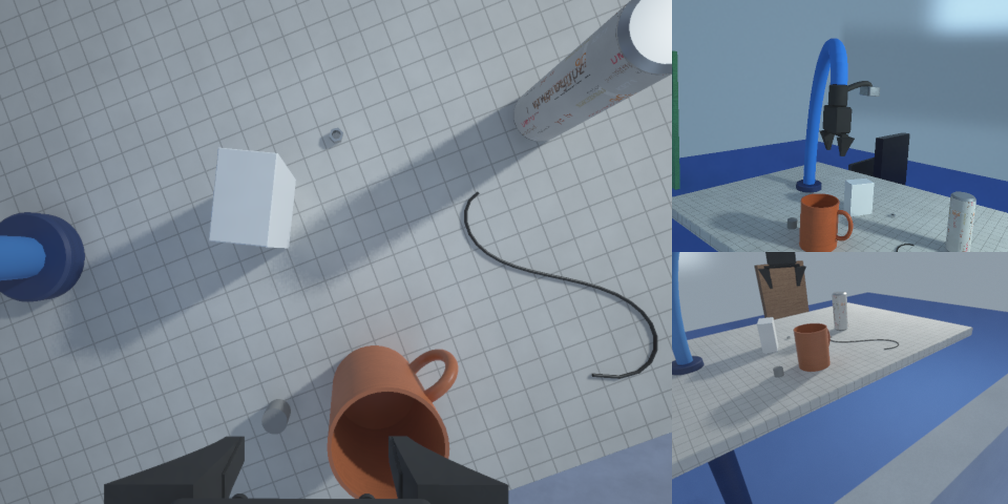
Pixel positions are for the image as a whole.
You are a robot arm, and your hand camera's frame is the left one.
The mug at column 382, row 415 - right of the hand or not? Yes
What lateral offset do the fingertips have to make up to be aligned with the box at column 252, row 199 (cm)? Left: 5.5 centimeters
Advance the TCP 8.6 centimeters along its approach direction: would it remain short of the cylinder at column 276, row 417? Yes
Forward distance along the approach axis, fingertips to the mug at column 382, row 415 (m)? Around 0.195 meters
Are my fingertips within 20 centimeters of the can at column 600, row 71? No
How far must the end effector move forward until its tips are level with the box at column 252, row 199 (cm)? Around 10.9 centimeters
